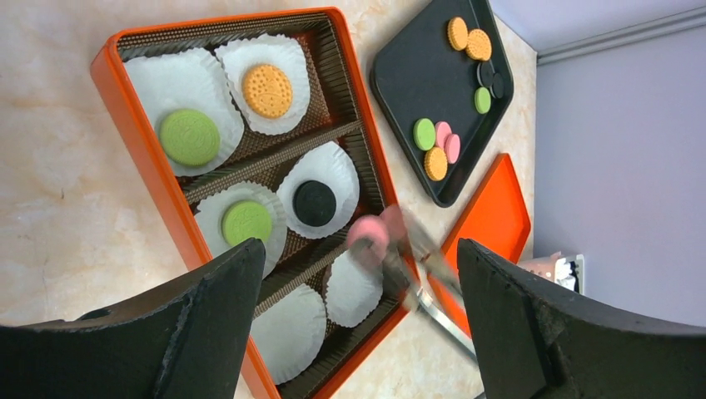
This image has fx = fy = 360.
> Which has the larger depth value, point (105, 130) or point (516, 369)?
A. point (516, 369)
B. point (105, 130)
B. point (105, 130)
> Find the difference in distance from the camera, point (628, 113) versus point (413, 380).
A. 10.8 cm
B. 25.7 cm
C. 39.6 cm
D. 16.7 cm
B. 25.7 cm
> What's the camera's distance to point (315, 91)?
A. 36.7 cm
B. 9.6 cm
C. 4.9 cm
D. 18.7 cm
A. 36.7 cm
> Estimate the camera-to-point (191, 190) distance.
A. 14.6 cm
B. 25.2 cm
B. 25.2 cm
